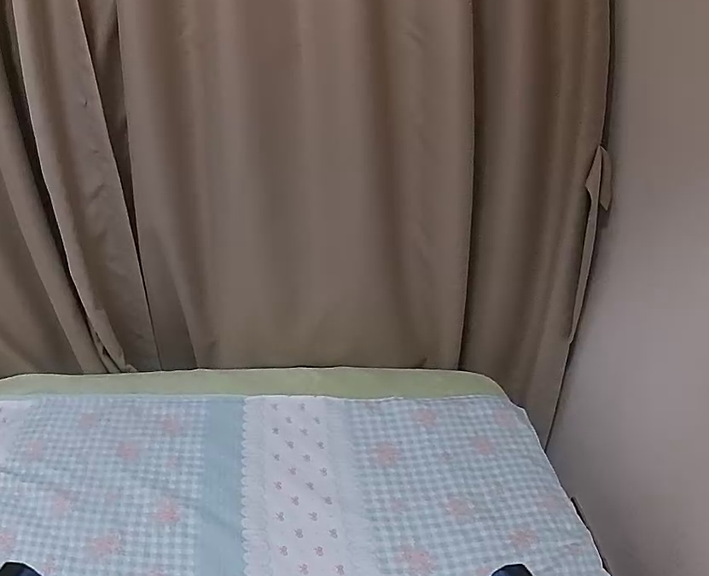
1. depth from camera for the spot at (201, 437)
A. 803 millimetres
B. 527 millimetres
A.
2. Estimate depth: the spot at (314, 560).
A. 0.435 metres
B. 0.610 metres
B.
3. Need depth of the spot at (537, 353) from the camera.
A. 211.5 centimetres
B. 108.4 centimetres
B.
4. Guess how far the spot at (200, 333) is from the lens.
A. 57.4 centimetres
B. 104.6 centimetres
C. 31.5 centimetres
B.
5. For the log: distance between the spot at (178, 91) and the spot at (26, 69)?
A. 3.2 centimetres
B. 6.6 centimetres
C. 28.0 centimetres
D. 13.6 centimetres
C.
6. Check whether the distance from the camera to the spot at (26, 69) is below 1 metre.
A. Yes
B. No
A.
